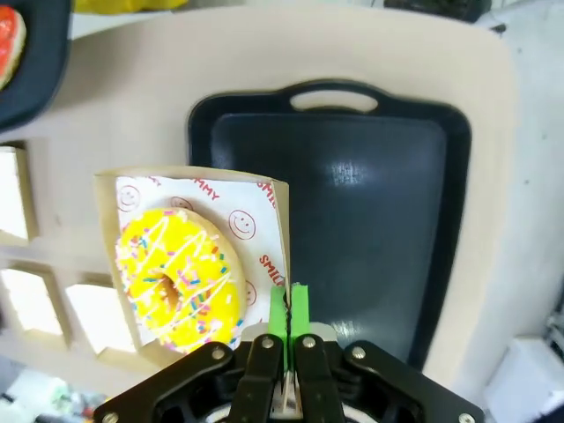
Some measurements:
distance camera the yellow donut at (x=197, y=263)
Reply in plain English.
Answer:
From where the picture was taken, the yellow donut at (x=197, y=263) is about 15.5 centimeters away.
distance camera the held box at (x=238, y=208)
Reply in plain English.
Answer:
From where the picture was taken, the held box at (x=238, y=208) is about 15.6 centimeters away.
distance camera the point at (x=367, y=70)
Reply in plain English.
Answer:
From where the picture was taken, the point at (x=367, y=70) is about 29.5 centimeters away.
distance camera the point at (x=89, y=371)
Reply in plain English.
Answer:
From where the picture was taken, the point at (x=89, y=371) is about 46.2 centimeters away.
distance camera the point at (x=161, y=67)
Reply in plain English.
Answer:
From where the picture was taken, the point at (x=161, y=67) is about 30.4 centimeters away.
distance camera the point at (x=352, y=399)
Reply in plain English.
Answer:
From where the picture was taken, the point at (x=352, y=399) is about 9.6 centimeters away.
